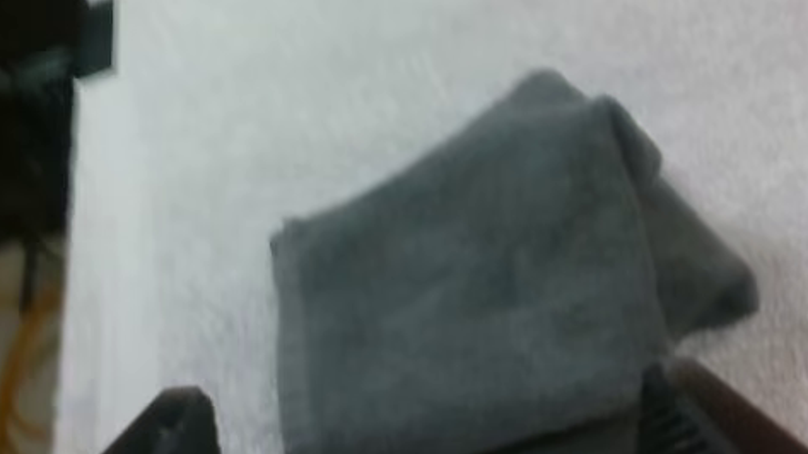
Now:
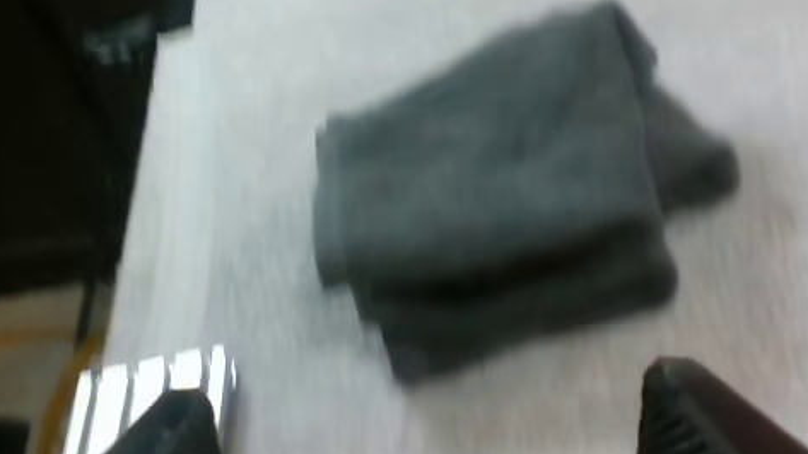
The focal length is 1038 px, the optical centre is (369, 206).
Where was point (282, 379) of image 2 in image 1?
out of view
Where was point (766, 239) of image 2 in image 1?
[789, 373]
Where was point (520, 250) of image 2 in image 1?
[520, 430]
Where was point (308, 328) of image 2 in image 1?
out of view
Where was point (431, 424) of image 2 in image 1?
out of view
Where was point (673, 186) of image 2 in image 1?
[684, 310]
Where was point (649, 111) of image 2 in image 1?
[652, 217]
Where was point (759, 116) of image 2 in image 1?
[772, 205]
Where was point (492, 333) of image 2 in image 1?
out of view
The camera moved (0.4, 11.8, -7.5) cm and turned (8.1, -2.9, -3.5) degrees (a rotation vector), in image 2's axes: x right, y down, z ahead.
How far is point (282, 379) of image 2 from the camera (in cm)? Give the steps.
Match in image 1: out of view, so can't triangulate
Estimated depth ~ 48.7 cm
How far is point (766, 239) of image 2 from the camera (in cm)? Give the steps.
Match in image 1: (789, 373)
Lens distortion: small
Without the rotation = (789, 373) rotated by (-8.1, 2.9, 3.5) degrees = (852, 563)
Disparity in y = 563 - 239 = 324 px
Pixels from centre = 563 - 206 = 357 px
Depth = (focal length * move down - pixels from centre * move ahead) / disparity = (1038 * 11.8 - 357 * (-7.5)) / 324 = (12248.4 - (-2677.5)) / 324 = 14925.9 / 324 = 46.1 cm
